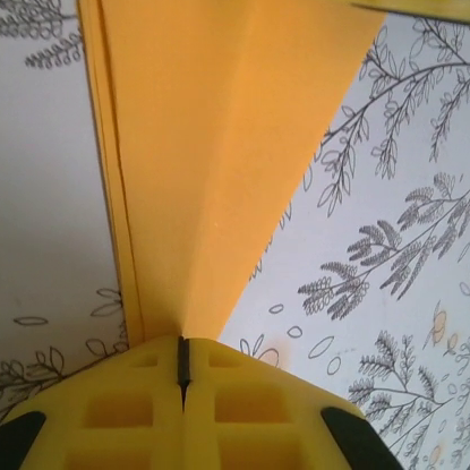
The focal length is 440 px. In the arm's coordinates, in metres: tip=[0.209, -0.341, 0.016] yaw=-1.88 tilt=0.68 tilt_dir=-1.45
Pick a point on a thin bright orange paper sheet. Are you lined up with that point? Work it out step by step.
Thin bright orange paper sheet: at (222, 74)
Where the gripper would land if it went straight down: (174, 354)
Offset right in the image ≈ 0.012 m
Offset up in the image ≈ 0.060 m
Image right, in the arm's axes = (cos(yaw), sin(yaw)) = (cos(-1.88), sin(-1.88)) = (-0.304, -0.953)
Image up, in the arm's axes = (-sin(yaw), cos(yaw)) = (0.953, -0.304)
Move = offset right × image right + offset up × image up = 0.012 × (-0.304, -0.953) + 0.060 × (0.953, -0.304) = (0.054, -0.030) m
Goal = tip + move = (0.209, -0.341) + (0.054, -0.030) = (0.263, -0.371) m
Distance to move = √(0.054² + (-0.030)²) = 0.062 m
Lined up (within 0.02 m)? 0.062 ≥ 0.02, so no
